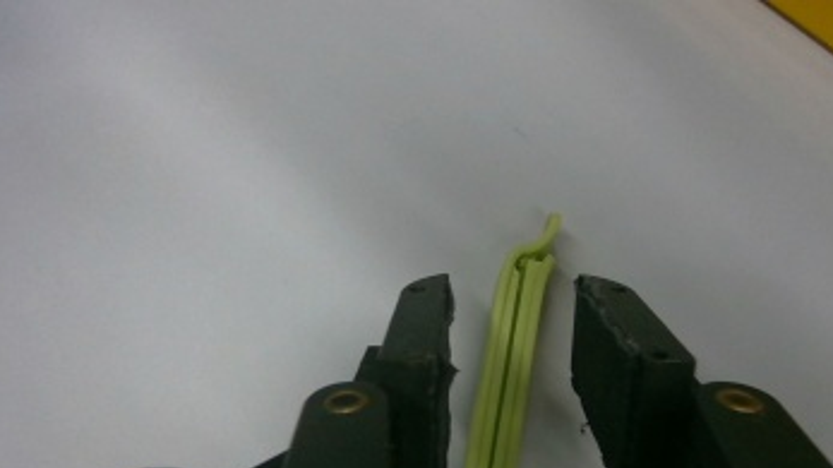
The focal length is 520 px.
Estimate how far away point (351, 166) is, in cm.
14.0
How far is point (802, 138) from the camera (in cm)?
15.0
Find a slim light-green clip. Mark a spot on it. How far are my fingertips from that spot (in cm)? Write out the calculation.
Where the fingertips would meet: at (511, 317), depth ≈ 11.2 cm
Slim light-green clip: at (507, 382), depth ≈ 11.4 cm
Forward = object depth - fingertip depth = 11.4 - 11.2 = 0.2 cm
Right of the fingertips ≈ -0.1 cm
Down from the fingertips ≈ 1.4 cm
Distance = sqrt(forward^2 + right^2 + down^2) = sqrt(0.2^2 + (-0.1)^2 + 1.4^2) = 1.4 cm
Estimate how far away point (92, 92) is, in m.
0.145
